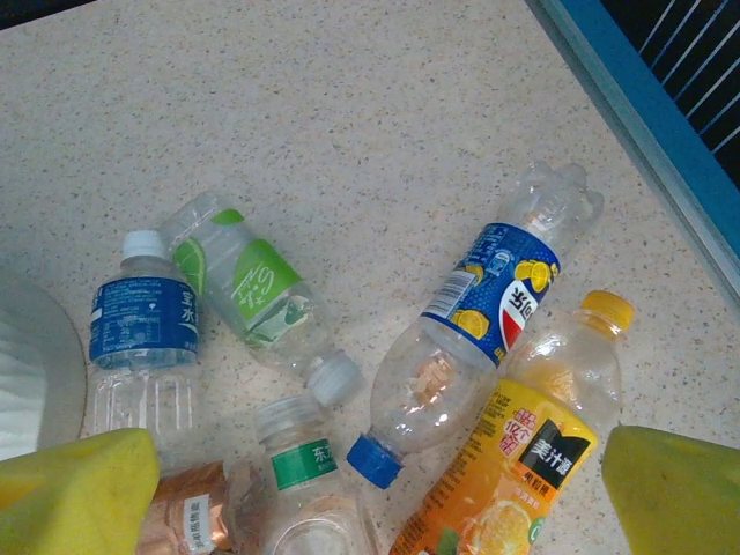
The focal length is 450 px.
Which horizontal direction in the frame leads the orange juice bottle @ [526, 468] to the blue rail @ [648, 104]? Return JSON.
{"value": "right"}

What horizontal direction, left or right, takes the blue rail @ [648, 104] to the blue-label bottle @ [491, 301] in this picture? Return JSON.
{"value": "left"}

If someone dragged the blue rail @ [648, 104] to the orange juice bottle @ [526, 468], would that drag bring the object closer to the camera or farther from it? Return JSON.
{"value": "closer"}

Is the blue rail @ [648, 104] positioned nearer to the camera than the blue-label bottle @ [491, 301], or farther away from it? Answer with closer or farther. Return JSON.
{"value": "farther"}

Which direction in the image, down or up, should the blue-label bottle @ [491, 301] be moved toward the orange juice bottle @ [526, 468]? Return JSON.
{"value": "down"}

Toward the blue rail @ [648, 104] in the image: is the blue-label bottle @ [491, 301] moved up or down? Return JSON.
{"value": "up"}

